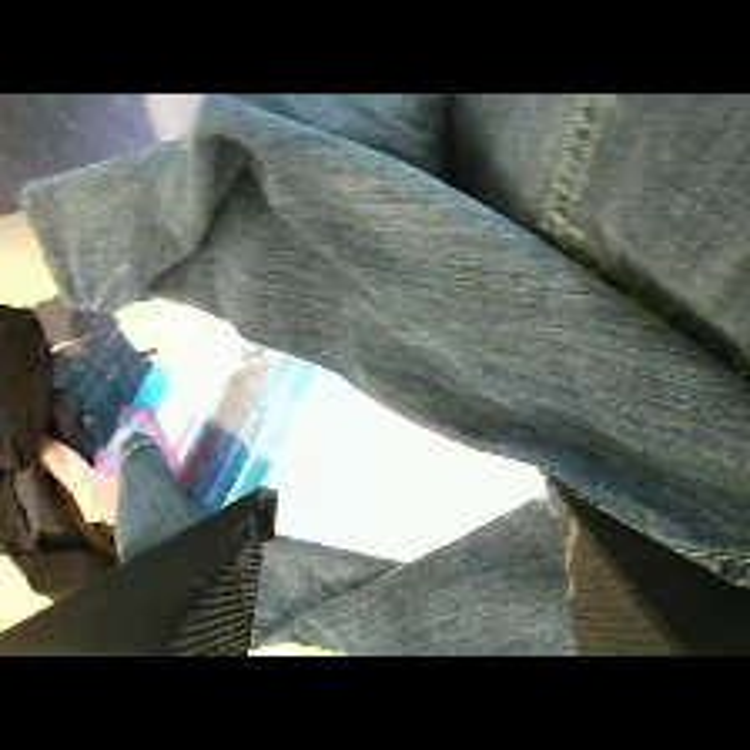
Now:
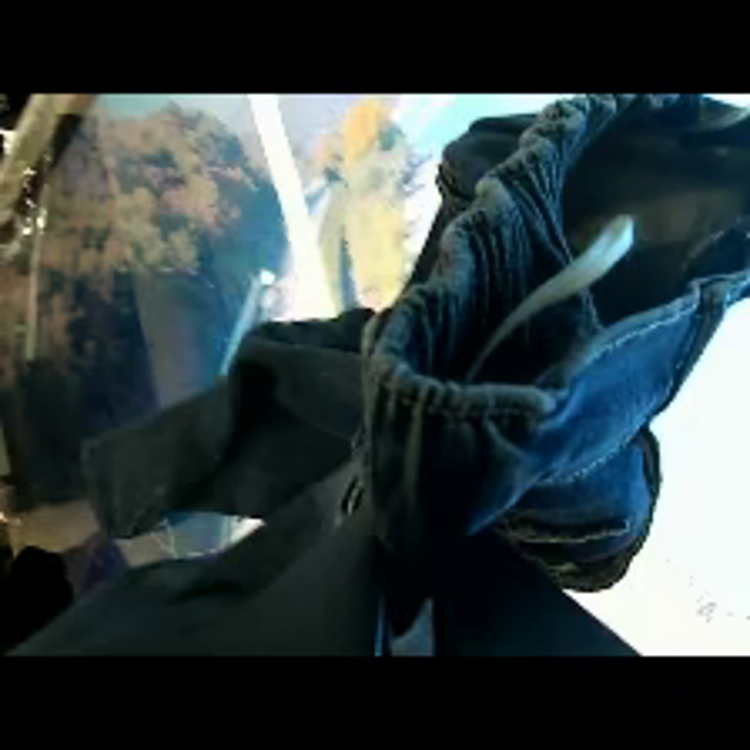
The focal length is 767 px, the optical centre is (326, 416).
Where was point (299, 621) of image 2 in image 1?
on the gripper
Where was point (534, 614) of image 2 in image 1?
on the gripper
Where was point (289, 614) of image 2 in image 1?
on the gripper
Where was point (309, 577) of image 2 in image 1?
on the gripper
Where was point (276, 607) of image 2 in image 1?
on the gripper
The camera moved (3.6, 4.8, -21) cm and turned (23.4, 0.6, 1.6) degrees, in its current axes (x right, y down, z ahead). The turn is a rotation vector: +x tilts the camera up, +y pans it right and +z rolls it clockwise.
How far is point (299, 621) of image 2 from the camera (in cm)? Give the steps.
In image 1: it moves with the camera, so can't triangulate
Depth by eye ≈ 10.5 cm
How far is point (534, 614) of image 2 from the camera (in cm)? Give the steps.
In image 1: it moves with the camera, so can't triangulate
Depth by eye ≈ 10.7 cm
